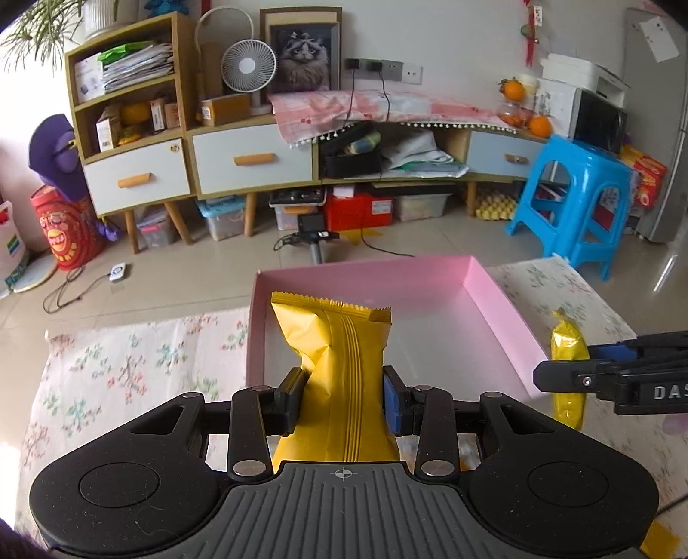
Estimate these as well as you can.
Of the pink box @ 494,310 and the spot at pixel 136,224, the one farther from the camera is the spot at pixel 136,224.
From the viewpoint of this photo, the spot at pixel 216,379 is 27.9 centimeters away.
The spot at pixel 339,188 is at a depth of 104.6 centimeters.
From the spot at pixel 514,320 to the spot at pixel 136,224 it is 116.8 centimeters.
